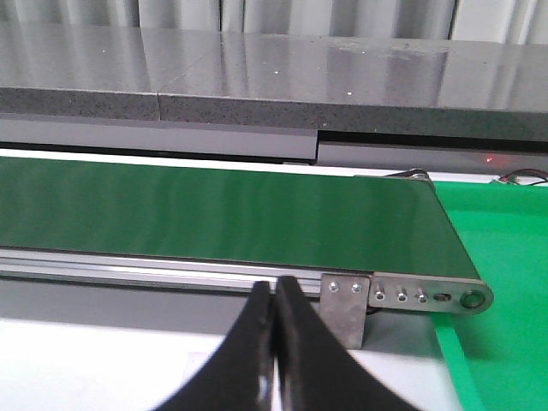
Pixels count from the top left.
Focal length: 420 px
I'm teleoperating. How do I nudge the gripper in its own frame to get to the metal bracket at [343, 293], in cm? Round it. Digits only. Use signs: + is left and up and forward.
-5, -9, 15
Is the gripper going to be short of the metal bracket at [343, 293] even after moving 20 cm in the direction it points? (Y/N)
N
